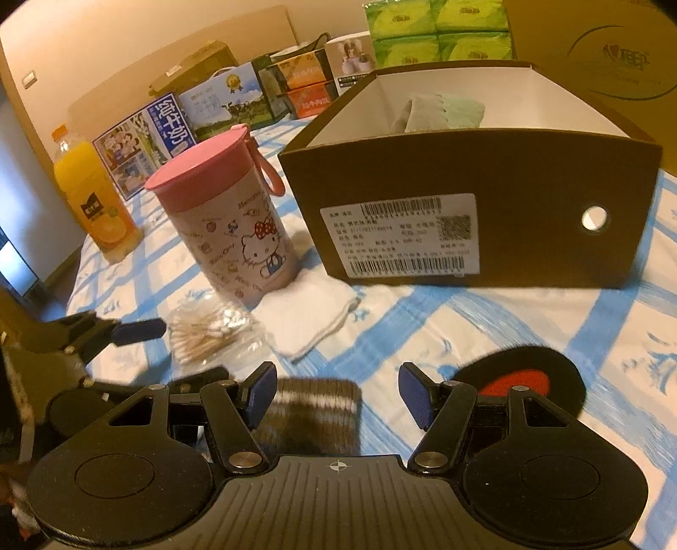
Q: Give a pixel on an orange juice bottle, and its distance along the optical axis in metres.
A: [94, 199], 0.39 meters
Q: the open brown shoe box seen at [466, 178] further than 0.1 meters from cam
A: Yes
Q: Please give distance of the spot at pixel [257, 28] from the brown striped knitted sock seen at [314, 409]. [metres] Round it. Leave out the unit.
A: 1.96
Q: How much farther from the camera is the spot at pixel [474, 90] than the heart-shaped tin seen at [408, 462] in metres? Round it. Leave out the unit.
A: Not in frame
